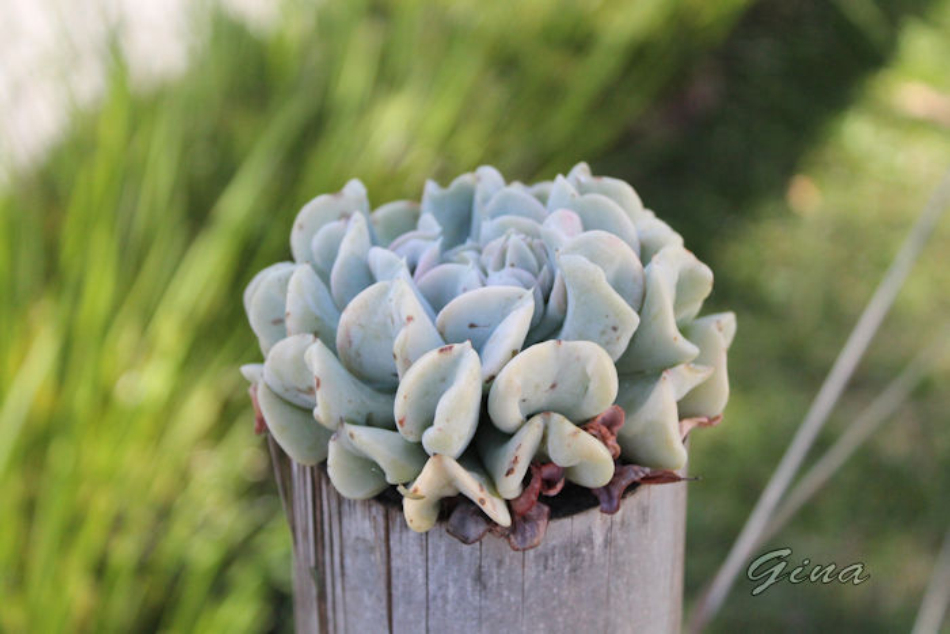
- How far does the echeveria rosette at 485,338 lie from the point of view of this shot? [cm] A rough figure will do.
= 36
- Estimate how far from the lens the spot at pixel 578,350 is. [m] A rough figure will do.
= 0.34
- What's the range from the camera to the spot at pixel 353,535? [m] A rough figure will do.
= 0.37
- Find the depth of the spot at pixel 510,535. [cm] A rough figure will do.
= 35
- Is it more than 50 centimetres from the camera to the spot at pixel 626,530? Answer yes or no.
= no
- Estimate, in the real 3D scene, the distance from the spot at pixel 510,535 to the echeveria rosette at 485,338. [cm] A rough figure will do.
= 5
